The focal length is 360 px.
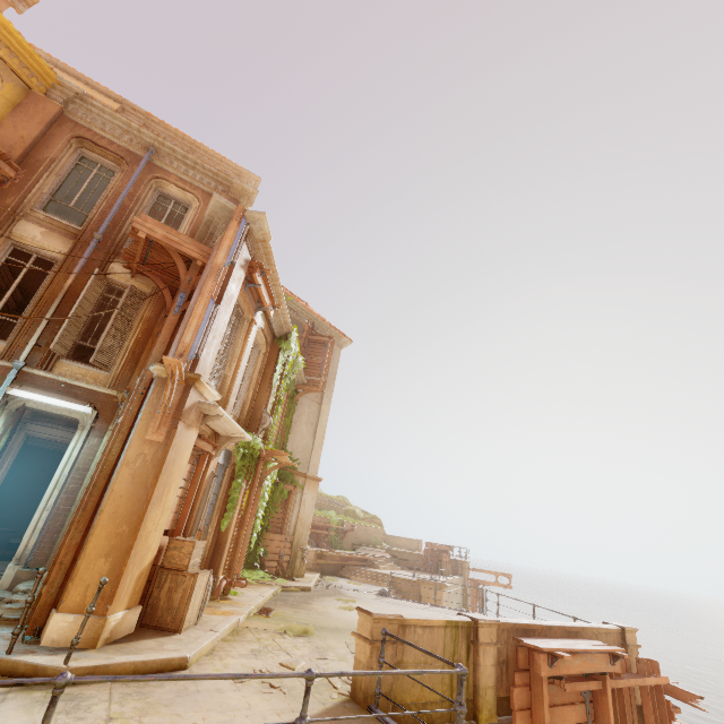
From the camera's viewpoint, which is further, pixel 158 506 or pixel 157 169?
pixel 157 169

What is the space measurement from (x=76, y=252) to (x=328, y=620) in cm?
1254

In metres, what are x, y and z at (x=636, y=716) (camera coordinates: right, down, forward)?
(6.17, 7.98, 8.14)

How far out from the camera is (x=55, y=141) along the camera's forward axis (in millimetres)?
10680

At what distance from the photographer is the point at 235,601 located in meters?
10.0

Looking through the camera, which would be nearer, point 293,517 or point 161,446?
point 161,446

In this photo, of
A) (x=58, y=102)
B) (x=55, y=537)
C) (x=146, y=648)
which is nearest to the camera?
(x=146, y=648)

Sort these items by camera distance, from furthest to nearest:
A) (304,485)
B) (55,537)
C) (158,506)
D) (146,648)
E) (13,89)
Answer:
(304,485)
(13,89)
(55,537)
(158,506)
(146,648)

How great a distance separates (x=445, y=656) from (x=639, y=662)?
613 cm

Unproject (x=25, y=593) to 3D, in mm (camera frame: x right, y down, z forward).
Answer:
(-6631, 4558, 7133)

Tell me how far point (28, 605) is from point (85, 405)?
16.3ft

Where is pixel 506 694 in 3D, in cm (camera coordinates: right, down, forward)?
(269, 619, 675)

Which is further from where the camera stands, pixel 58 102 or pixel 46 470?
pixel 46 470

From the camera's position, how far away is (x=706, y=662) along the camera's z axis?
5819 centimetres

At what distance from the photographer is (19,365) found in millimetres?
8531

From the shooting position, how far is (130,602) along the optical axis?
20.7ft

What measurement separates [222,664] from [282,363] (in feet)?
30.5

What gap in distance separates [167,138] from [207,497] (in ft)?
50.9

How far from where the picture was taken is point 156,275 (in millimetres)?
10641

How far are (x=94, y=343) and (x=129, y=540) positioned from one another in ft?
44.9

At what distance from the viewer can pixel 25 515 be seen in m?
13.6

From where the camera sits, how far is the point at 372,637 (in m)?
5.65

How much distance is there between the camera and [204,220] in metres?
9.51
